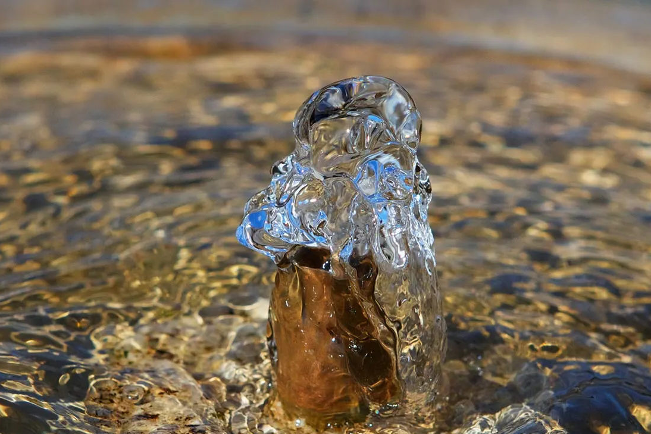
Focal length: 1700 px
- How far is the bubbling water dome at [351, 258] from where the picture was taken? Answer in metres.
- I'd say 0.442 m.
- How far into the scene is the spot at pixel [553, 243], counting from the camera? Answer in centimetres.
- Depth: 54.0 cm.
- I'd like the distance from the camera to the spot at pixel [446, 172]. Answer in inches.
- The depth is 23.0 in.
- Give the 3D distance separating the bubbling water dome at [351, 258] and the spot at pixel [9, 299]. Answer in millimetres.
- Straight line: 111 mm.
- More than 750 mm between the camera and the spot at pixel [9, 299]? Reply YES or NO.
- NO
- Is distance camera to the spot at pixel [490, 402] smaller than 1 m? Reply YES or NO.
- YES
